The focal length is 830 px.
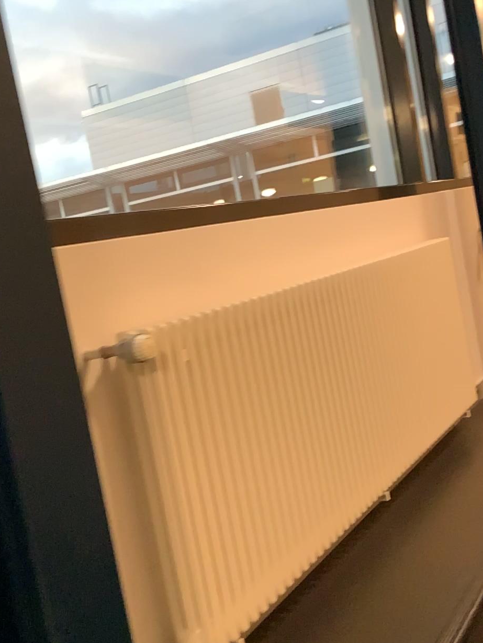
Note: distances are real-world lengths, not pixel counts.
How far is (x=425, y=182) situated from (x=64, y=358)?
3.00 meters

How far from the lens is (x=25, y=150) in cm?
124

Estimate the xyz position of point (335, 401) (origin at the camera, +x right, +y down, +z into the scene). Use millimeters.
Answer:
(284, 242, 2519)

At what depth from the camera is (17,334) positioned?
121cm

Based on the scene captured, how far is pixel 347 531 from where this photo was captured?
2650 millimetres

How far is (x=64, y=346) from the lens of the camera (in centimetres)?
128

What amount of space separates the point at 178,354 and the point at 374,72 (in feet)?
8.30

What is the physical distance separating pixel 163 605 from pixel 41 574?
0.65 meters

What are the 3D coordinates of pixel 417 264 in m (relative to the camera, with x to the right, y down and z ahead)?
(0.70, -0.23, 3.31)

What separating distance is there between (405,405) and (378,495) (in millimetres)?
401

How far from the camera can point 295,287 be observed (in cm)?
240

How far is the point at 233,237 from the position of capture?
234cm

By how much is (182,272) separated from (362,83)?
7.29 feet

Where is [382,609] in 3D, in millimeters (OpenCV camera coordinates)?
(356, 728, 2123)

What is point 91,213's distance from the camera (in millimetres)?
1906

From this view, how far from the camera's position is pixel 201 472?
6.25 ft

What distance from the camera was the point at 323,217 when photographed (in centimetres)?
288
